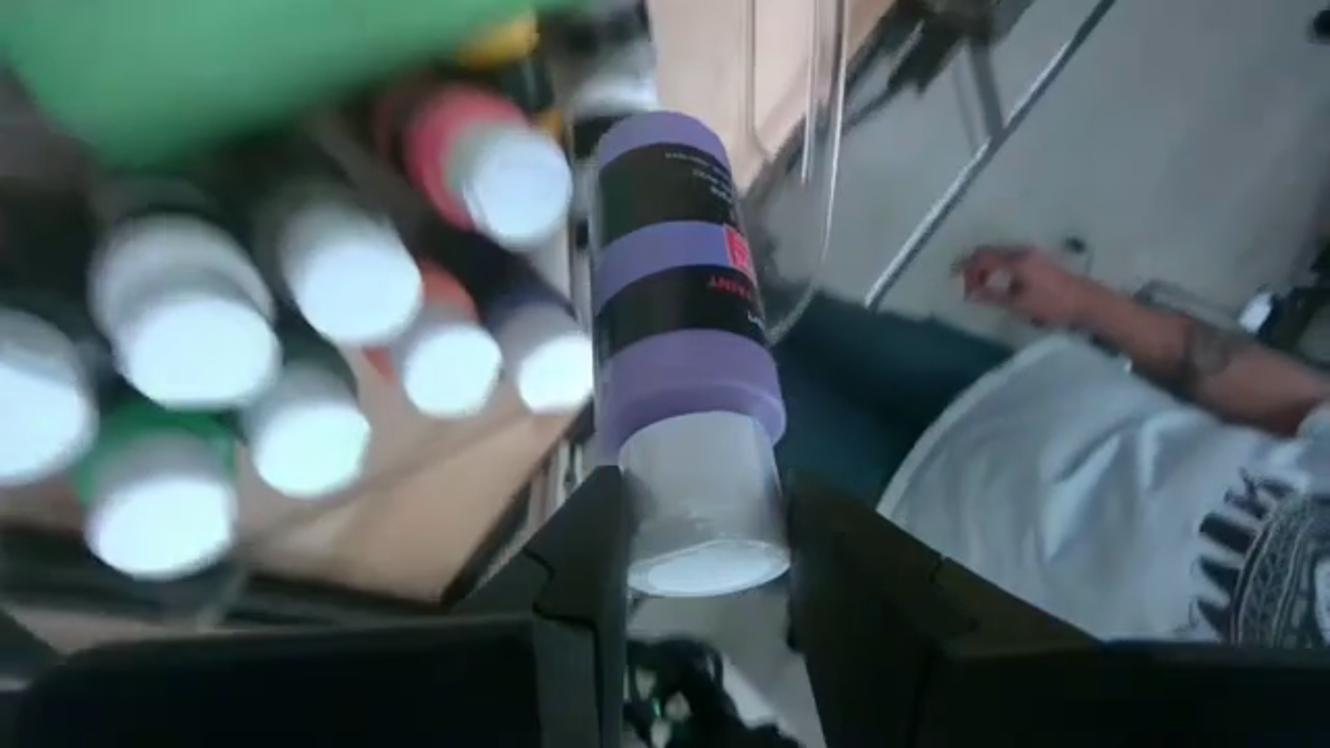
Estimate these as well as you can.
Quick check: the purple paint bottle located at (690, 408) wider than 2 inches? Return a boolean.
False
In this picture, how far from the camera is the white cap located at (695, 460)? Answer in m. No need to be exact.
0.10 meters, roughly.
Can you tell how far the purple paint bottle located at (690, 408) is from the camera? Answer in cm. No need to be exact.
The camera is 11 centimeters from the purple paint bottle located at (690, 408).
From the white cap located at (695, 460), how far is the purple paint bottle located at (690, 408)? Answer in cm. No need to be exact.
Close to 1 centimeter.
